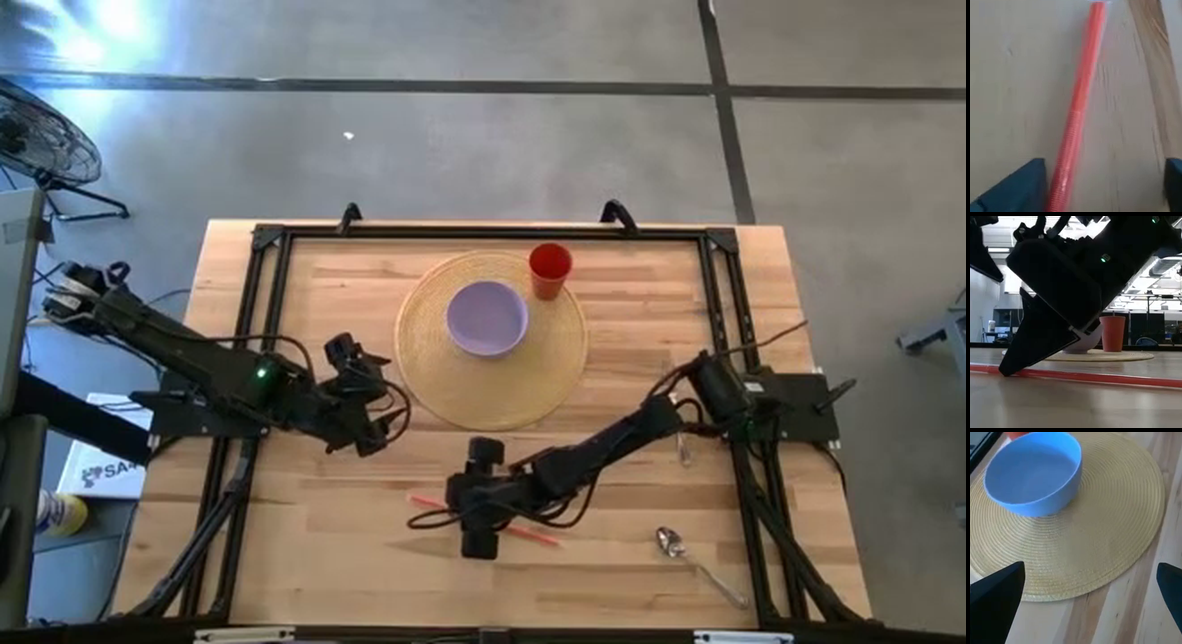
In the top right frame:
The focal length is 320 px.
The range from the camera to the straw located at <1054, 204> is 92 mm.
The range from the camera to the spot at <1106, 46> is 111 mm.
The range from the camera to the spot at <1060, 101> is 103 mm.
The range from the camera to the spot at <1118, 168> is 95 mm.
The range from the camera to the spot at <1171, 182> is 95 mm.
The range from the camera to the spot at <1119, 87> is 106 mm.
